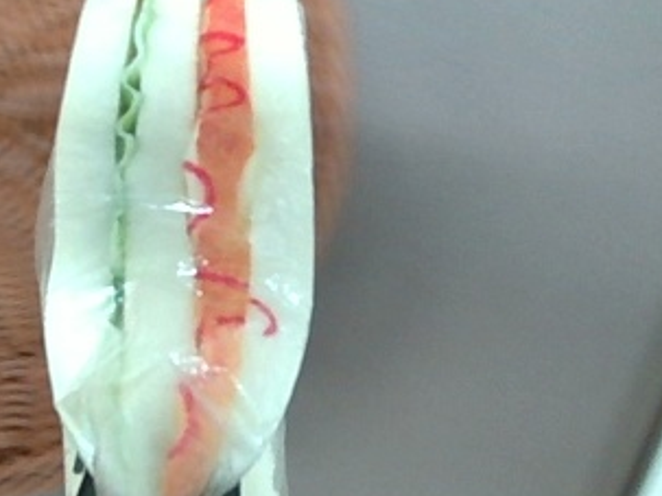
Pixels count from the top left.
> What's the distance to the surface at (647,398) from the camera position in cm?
The surface at (647,398) appears at a camera distance of 36.8 centimeters.
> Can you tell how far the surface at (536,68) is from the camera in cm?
The camera sees the surface at (536,68) at a depth of 32.4 centimeters.
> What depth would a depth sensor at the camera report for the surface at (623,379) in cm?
Relative to the camera, the surface at (623,379) sits at a depth of 36.5 centimeters.
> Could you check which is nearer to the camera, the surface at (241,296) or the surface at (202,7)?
The nearer to the camera, of the surface at (241,296) and the surface at (202,7), is the surface at (241,296).
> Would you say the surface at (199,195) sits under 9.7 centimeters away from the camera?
No.
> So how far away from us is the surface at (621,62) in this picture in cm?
From where the picture was taken, the surface at (621,62) is about 32.6 centimeters away.
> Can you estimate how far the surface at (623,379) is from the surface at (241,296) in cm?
A straight line from the surface at (241,296) to the surface at (623,379) would be 26.1 centimeters long.
